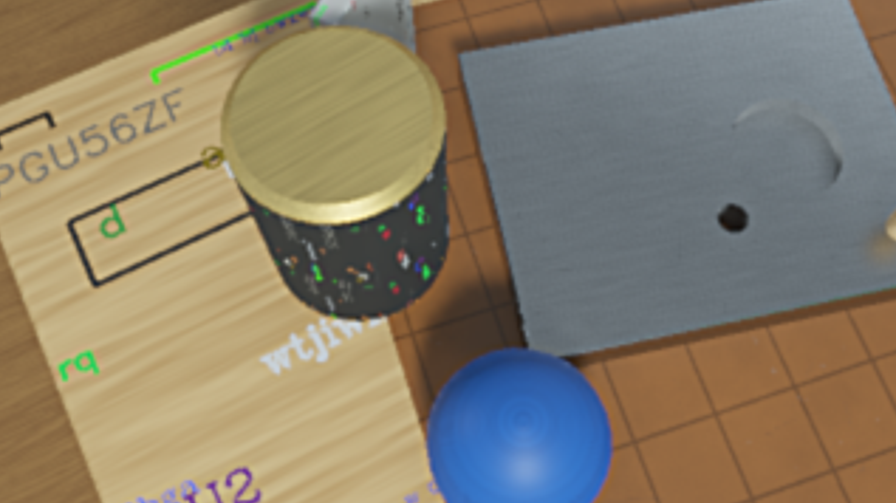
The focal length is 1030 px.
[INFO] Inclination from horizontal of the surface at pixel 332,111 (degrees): 0
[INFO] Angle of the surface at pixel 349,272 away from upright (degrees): 0
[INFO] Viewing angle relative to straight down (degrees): 22
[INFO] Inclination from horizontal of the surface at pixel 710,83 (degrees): 0
